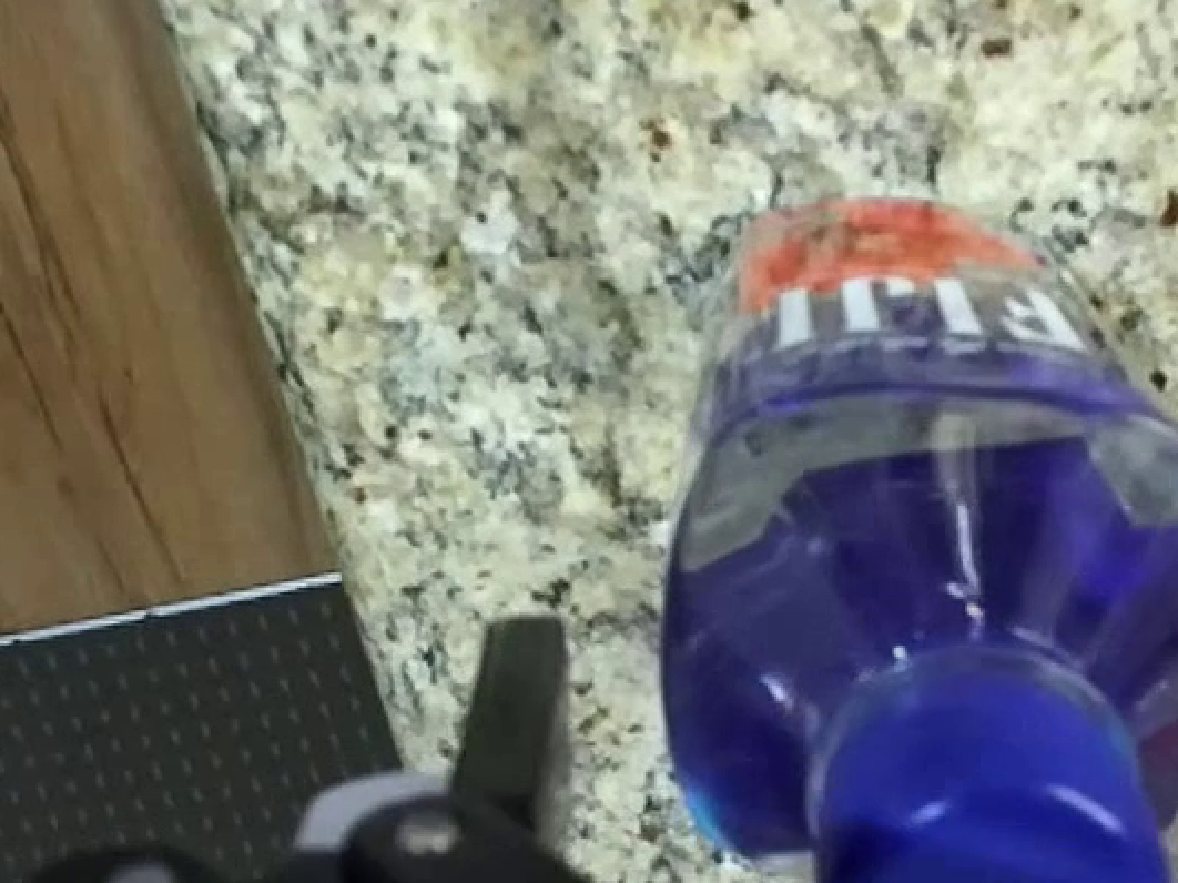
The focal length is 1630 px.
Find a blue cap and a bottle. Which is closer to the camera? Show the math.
Blue cap: at (988, 826), depth ≈ 13.1 cm
Bottle: at (948, 631), depth ≈ 15.5 cm
Compare the depths: 13.1 < 15.5
Answer: blue cap
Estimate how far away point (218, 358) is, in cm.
119.5
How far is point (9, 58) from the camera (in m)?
1.122
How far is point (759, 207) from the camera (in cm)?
29.5
